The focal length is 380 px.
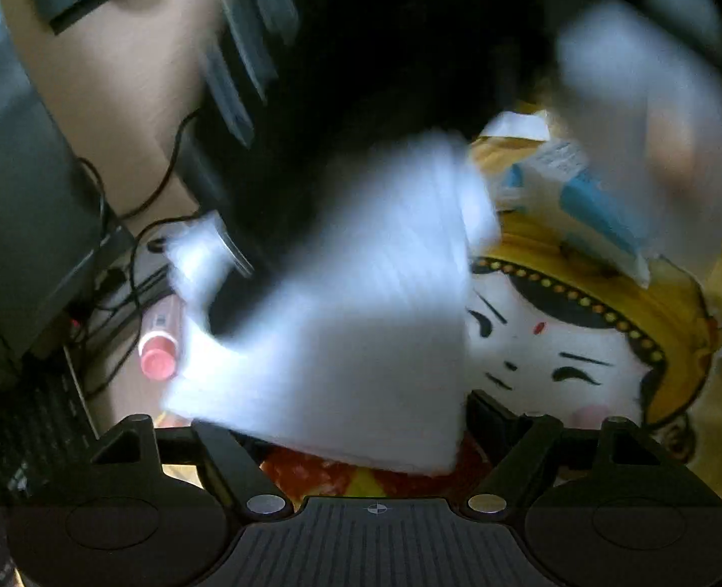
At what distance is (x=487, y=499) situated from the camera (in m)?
0.061

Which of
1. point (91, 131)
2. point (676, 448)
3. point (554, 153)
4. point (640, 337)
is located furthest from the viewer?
point (91, 131)

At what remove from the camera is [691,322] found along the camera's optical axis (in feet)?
0.472

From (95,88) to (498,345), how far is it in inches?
17.20

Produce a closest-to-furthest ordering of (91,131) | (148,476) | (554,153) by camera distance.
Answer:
1. (148,476)
2. (554,153)
3. (91,131)

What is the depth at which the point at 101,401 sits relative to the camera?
27.2 cm

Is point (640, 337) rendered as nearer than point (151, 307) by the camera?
Yes

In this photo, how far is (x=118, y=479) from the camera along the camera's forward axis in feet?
0.187

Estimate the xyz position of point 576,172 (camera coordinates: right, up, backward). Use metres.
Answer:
(0.125, 0.072, -0.189)

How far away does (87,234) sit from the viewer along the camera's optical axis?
0.217 meters

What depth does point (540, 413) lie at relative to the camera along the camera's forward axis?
5.97 inches

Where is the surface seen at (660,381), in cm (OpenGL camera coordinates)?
(14.1, -4.1, -13.5)

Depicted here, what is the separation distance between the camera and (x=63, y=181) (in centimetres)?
19.5

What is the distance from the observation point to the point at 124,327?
0.311m

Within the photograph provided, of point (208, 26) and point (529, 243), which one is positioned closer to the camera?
point (529, 243)

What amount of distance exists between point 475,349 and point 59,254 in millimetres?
285

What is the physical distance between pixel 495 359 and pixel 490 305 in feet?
0.112

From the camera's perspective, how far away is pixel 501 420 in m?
0.110

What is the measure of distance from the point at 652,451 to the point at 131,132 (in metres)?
0.465

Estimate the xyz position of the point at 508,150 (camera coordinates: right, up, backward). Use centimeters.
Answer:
(12.9, 12.8, -30.1)

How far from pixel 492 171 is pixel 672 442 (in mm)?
239

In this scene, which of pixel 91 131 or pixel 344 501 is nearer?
pixel 344 501

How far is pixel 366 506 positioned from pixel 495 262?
188 mm
